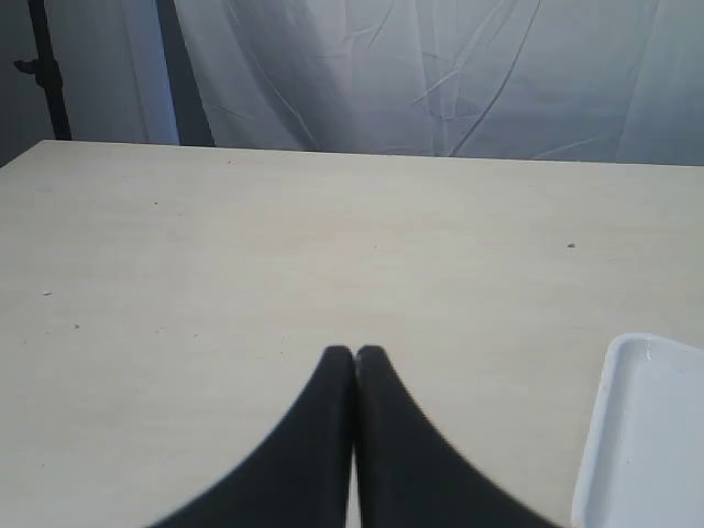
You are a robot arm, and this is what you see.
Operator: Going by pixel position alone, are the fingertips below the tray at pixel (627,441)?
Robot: No.
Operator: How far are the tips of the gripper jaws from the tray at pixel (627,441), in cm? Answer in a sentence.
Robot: The tray at pixel (627,441) is located 26.4 centimetres from the end effector's fingertips.
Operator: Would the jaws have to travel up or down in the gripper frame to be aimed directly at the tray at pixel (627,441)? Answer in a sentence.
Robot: In the gripper's own frame, pointing straight at the tray at pixel (627,441) requires the gripper to move down.
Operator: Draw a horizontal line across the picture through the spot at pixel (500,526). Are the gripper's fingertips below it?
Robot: No.
